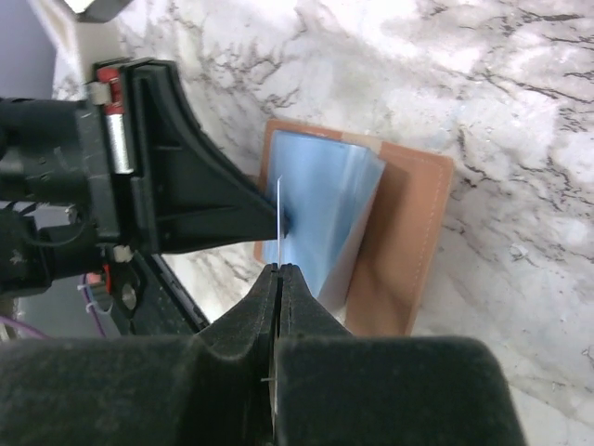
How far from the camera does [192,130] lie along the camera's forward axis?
0.650ft

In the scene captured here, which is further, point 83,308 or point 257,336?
point 83,308

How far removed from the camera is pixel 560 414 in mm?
164

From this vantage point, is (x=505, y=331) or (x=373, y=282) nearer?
(x=505, y=331)

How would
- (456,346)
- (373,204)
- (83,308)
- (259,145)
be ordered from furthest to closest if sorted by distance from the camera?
1. (83,308)
2. (259,145)
3. (373,204)
4. (456,346)

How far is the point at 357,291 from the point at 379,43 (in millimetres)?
141

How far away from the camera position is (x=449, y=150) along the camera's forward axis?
0.592 feet

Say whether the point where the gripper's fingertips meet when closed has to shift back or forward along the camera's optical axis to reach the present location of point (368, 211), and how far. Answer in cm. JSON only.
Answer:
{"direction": "forward", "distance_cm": 5.8}

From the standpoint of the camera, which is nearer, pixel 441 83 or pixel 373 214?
pixel 441 83

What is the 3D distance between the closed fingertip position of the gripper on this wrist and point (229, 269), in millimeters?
166

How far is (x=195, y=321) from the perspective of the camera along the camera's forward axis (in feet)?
1.190

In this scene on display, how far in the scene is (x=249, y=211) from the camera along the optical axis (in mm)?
220

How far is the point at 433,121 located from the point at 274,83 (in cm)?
11.6

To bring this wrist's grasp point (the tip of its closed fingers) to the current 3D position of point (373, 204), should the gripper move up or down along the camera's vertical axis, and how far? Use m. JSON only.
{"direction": "up", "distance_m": 0.031}

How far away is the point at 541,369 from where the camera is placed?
0.166m

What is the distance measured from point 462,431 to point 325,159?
0.193 metres

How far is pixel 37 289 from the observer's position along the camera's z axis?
379mm

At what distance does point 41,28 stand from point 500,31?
1.970 feet

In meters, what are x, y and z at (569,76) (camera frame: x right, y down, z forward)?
(0.110, -0.061, 0.147)

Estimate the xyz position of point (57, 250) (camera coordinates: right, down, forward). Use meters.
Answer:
(-0.266, 0.027, 0.394)

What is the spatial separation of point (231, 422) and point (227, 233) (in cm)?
17.4

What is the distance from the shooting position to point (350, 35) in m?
0.207

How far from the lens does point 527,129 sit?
0.519ft

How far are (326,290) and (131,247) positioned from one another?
0.377 ft

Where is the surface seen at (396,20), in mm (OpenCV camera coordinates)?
(51, -107, 189)

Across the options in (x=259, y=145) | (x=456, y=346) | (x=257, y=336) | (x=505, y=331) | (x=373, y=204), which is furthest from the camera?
(x=259, y=145)

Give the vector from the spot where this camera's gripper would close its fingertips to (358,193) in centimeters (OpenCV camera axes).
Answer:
(3.9, -3.7, 5.5)
